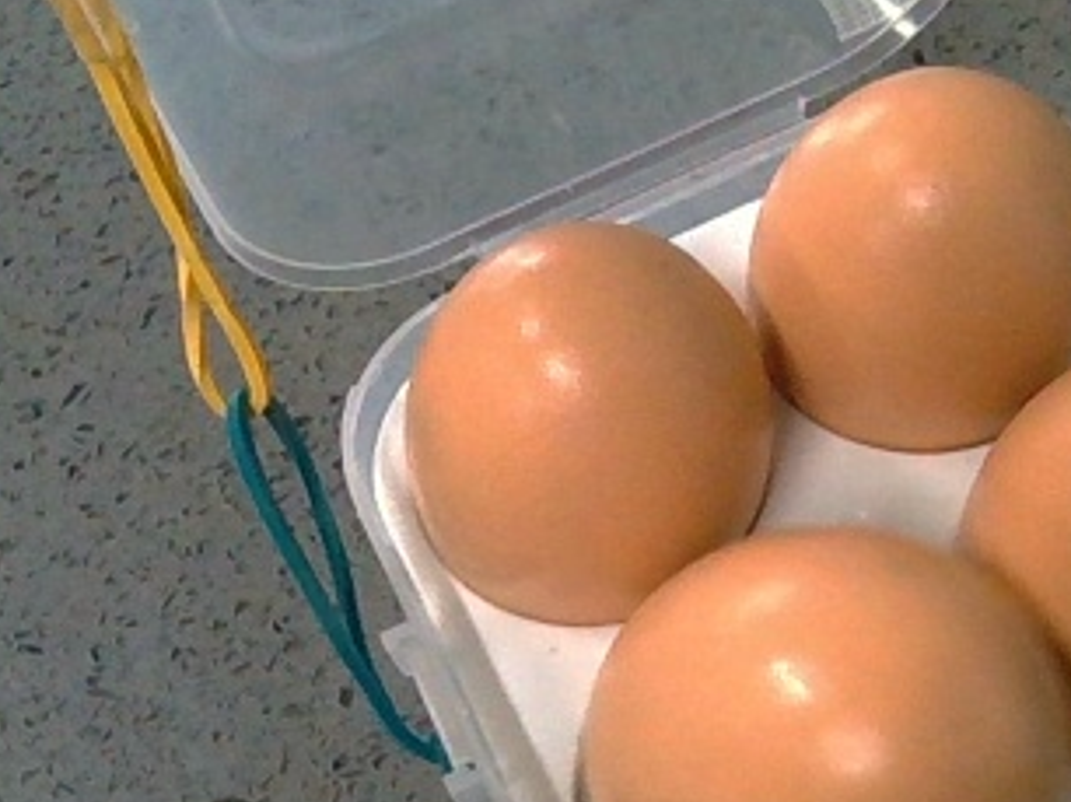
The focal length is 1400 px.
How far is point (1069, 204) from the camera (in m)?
0.150
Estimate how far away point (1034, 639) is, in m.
0.122
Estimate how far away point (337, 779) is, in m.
0.184
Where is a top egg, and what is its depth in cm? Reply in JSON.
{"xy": [593, 397], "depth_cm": 13.6}
